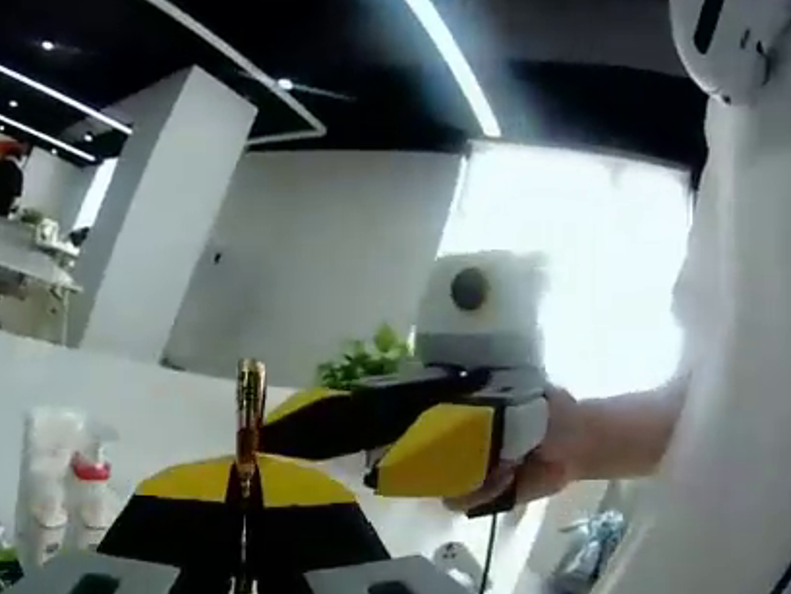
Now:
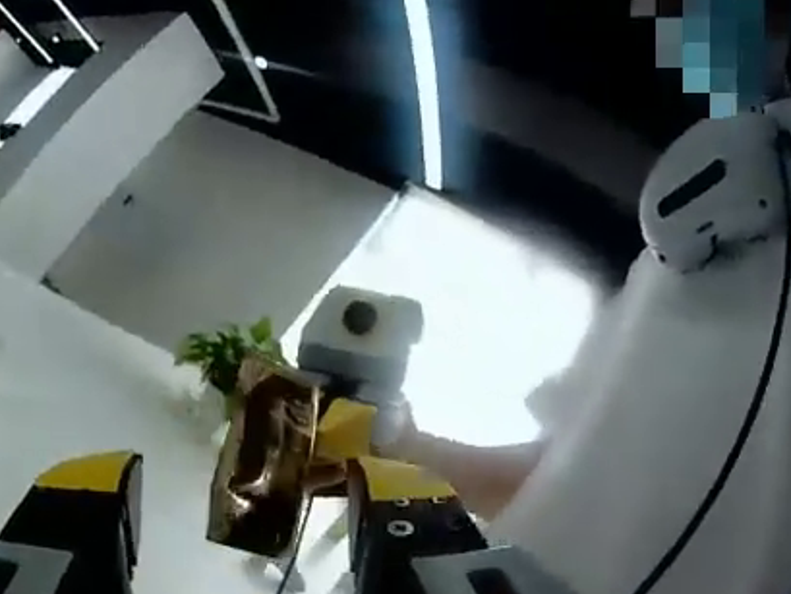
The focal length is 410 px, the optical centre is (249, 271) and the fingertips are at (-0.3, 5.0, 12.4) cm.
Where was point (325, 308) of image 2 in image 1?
[432, 292]
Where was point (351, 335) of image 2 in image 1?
[464, 313]
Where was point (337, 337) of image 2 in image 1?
[451, 320]
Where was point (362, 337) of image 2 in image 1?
[477, 311]
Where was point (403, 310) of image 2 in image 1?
[500, 264]
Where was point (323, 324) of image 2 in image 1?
[433, 309]
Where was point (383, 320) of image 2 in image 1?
[494, 283]
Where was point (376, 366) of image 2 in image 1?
[500, 340]
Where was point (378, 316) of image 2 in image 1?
[487, 281]
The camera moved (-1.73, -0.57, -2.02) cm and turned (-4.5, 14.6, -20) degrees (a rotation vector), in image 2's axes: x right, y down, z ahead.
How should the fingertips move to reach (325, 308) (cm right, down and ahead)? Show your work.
In image 1: (432, 292)
Lens distortion: too large to triangulate
Depth ≈ 27.9 cm
Right of the camera = (x − centre x) × depth ÷ focal length = (325 − 249) × 27.9 ÷ 410 = 5.2 cm
Down from the camera = (y − centre y) × depth ÷ focal length = (308 − 271) × 27.9 ÷ 410 = 2.5 cm
From the fingertips = (right, down, depth) − fingertips = (5.2, 2.5, 27.9) − (-0.3, 5.0, 12.4) = (5.5, -2.5, 15.5) cm
Between the fingers? no
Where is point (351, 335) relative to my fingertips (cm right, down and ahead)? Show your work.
In image 1: (464, 313)
Lens distortion: too large to triangulate
Depth ≈ 26.8 cm
Right of the camera ≈ 6.9 cm
Down from the camera ≈ 4.3 cm
From the fingertips = (right, down, depth) − fingertips = (6.9, 4.3, 26.8) − (-0.3, 5.0, 12.4) = (7.2, -0.7, 14.4) cm
Between the fingers? no
